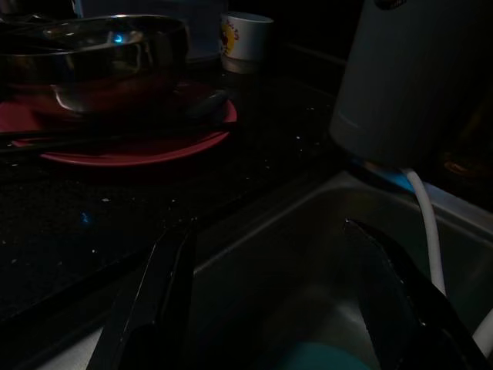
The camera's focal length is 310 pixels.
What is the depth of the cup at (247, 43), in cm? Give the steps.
Physical span ~ 7.1 cm
Edge pixels: (221, 40), (264, 46)
Apparent span = sqrt((264 - 221)**2 + (46 - 40)**2) = 43 px
Distance from the camera = focal length * physical span / apparent span = 310 * 7.1 / 43 = 51.2 cm
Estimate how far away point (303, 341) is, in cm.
37.5
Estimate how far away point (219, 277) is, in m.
0.26
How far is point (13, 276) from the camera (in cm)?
16.7
